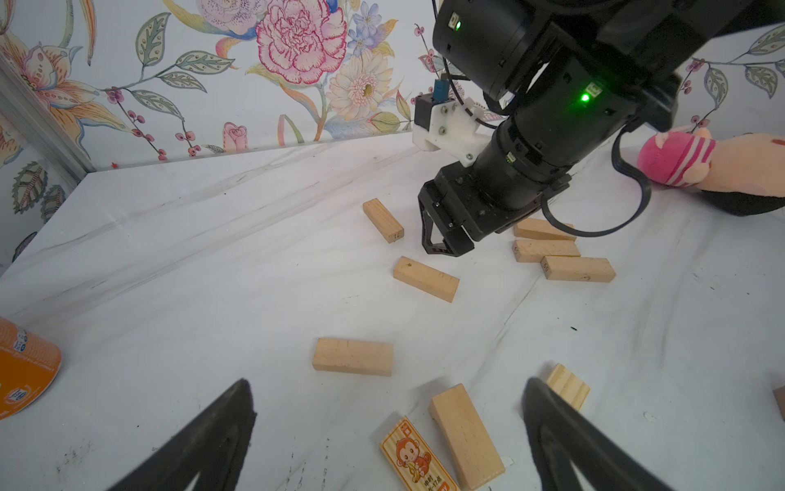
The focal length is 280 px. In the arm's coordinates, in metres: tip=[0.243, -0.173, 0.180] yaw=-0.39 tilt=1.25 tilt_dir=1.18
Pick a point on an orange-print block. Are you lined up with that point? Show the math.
Orange-print block: pixel (423, 474)
Where the gripper would land if it went straight down: (385, 472)
Error right in the image ≈ 0.028 m
Error up in the image ≈ -0.003 m
Image right, in the arm's axes = (cos(yaw), sin(yaw)) = (cos(-0.39), sin(-0.39)) = (0.925, -0.380)
Image up, in the arm's axes = (-sin(yaw), cos(yaw)) = (0.380, 0.925)
Move = error right * image right + error up * image up = 0.028 * (0.925, -0.380) + (-0.003) * (0.380, 0.925) = (0.025, -0.013) m
Goal = tip + move = (0.243, -0.173) + (0.025, -0.013) = (0.268, -0.186) m
Length of the move = sqrt(0.025^2 + (-0.013)^2) = 0.028 m
Lined up (within 0.02 m)? 0.028 >= 0.02, so no
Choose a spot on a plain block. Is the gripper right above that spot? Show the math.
Plain block: pixel (478, 461)
Where the gripper would land if it went straight down: (385, 472)
Error right in the image ≈ 0.066 m
Error up in the image ≈ 0.001 m
Image right, in the arm's axes = (cos(yaw), sin(yaw)) = (cos(-0.39), sin(-0.39)) = (0.925, -0.380)
Image up, in the arm's axes = (-sin(yaw), cos(yaw)) = (0.380, 0.925)
Move = error right * image right + error up * image up = 0.066 * (0.925, -0.380) + 0.001 * (0.380, 0.925) = (0.061, -0.024) m
Goal = tip + move = (0.243, -0.173) + (0.061, -0.024) = (0.304, -0.197) m
Length of the move = sqrt(0.061^2 + (-0.024)^2) = 0.066 m
Lined up (within 0.02 m)? 0.066 >= 0.02, so no
